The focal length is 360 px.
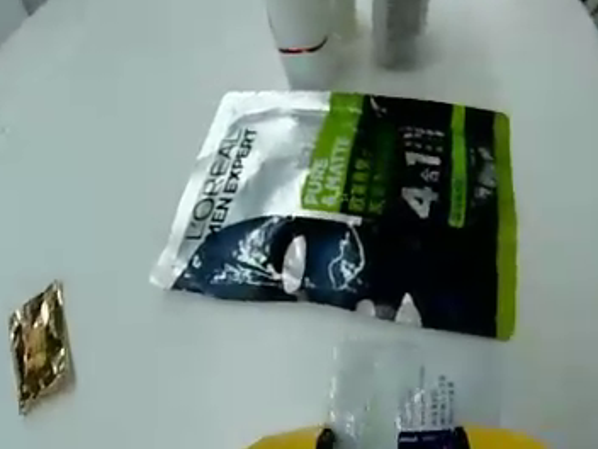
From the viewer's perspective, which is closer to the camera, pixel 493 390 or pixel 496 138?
pixel 493 390

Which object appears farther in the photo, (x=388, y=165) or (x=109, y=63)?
(x=109, y=63)

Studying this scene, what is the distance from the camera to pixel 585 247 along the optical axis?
12.7 cm

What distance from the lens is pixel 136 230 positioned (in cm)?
17.8

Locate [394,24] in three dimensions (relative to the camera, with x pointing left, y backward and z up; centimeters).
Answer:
(-4.4, -16.5, 10.7)

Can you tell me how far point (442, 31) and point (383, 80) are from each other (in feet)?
0.25

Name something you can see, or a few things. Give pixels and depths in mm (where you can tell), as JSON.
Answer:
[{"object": "small clear sachet", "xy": [396, 410]}, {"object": "small gold sachet", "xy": [39, 344]}, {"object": "white round table", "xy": [92, 113], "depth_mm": 247}]

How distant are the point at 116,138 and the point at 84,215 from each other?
57 millimetres

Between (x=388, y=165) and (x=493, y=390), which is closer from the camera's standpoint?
(x=493, y=390)

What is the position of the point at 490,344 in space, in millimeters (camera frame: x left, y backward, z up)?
(-73, -119, -46)

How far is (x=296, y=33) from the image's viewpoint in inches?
6.30

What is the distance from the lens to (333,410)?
0.396 feet

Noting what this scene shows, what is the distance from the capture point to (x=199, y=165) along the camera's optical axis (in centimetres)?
18.6

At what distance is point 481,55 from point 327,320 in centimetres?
19.5

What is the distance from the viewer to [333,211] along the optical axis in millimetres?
154

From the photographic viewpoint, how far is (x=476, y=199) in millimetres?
146

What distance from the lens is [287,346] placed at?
0.445ft

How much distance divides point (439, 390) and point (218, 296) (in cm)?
9.7
